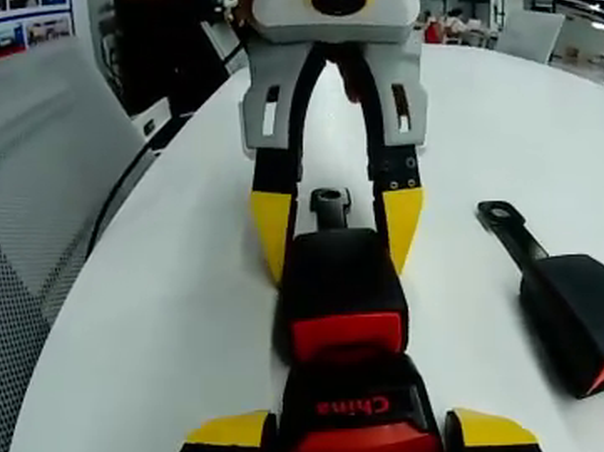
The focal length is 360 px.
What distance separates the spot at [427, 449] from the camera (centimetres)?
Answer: approx. 8.6 cm
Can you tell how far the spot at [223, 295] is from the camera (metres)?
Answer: approx. 0.192 m
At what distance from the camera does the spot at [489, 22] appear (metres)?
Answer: approx. 5.081 m
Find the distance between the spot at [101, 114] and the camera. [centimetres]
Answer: approx. 34.5 cm
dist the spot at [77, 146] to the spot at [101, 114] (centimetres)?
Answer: approx. 5.9 cm
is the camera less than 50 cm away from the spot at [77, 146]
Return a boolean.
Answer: true
